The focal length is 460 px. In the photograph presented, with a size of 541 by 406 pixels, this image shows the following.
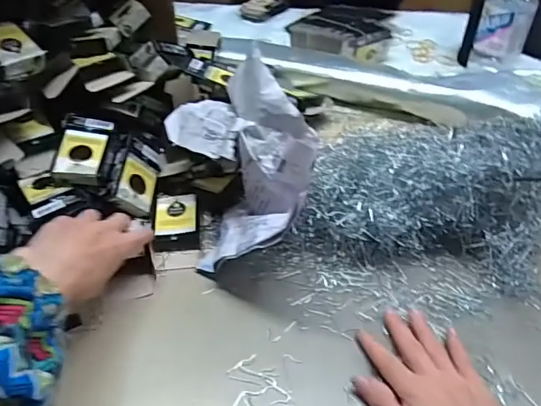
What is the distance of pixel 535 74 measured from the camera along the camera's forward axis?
2.286 feet

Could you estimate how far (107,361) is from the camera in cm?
41.9

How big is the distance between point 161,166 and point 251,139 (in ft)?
0.535

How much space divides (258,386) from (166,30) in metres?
0.519

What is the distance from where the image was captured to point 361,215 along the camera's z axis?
1.549 feet

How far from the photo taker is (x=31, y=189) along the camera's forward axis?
50.6cm

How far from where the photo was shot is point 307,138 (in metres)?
0.454

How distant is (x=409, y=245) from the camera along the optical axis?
19.04 inches

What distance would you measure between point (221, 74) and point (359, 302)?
0.372 m

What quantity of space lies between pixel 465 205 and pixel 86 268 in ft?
1.204

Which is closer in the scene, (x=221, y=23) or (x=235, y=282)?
(x=235, y=282)

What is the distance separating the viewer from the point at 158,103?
0.617 meters

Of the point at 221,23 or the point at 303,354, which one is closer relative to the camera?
the point at 303,354

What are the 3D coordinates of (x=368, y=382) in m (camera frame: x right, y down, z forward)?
(0.081, 0.148, 0.380)

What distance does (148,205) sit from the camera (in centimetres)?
55.4

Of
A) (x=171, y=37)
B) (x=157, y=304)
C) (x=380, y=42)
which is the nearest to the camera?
(x=157, y=304)

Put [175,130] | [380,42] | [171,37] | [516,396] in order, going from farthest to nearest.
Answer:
[380,42] → [171,37] → [175,130] → [516,396]

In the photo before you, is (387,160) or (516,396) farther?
(387,160)

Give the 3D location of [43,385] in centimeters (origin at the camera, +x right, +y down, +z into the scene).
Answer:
(-13.3, 10.6, 26.9)

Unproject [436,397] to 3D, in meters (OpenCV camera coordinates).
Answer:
(0.128, 0.150, 0.356)

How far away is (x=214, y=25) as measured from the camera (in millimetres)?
1002

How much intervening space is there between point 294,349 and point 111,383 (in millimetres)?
164

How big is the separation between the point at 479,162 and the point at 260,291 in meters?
0.257
